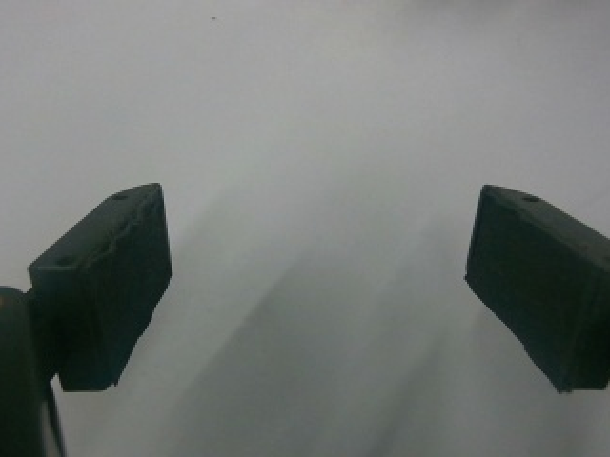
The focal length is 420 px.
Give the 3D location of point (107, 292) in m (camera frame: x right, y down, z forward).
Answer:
(-0.033, 0.011, 0.069)

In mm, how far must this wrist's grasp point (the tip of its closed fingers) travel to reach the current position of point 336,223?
28

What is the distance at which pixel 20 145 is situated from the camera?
0.548 feet

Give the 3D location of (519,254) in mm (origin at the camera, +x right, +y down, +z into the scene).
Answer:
(42, 5, 82)

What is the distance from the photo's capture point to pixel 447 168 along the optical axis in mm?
140

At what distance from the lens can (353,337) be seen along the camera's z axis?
11.6 cm

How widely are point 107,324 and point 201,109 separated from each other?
4.62 inches

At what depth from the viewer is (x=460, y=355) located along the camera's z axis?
0.111 m

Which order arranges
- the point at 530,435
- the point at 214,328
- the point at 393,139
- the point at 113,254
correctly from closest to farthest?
the point at 113,254
the point at 530,435
the point at 214,328
the point at 393,139

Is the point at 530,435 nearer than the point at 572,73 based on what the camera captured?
Yes

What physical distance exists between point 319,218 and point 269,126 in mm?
45

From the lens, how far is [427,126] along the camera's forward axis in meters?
0.150

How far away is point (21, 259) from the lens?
0.457 ft

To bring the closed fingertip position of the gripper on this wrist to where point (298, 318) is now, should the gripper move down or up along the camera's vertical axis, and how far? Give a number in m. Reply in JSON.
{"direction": "down", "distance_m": 0.031}

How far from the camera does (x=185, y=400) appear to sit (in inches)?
4.41

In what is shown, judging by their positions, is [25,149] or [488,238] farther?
[25,149]

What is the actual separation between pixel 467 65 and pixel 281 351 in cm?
12.9

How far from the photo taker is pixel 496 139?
0.471ft

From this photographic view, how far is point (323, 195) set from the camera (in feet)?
0.460

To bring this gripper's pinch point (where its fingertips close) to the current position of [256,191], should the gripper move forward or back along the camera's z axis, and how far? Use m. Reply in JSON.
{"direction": "forward", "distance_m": 0.036}

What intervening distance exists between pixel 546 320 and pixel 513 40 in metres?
0.134

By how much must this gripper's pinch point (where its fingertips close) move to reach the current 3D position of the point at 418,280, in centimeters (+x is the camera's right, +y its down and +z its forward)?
(3.1, 2.0, 1.5)

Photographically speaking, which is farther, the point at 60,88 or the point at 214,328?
the point at 60,88

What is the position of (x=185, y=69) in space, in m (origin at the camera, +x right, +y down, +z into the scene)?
(-0.052, -0.070, 0.179)

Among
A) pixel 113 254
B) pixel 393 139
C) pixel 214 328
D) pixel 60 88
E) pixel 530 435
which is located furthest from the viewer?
pixel 60 88

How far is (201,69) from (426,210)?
0.375 feet

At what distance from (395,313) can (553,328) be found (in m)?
0.048
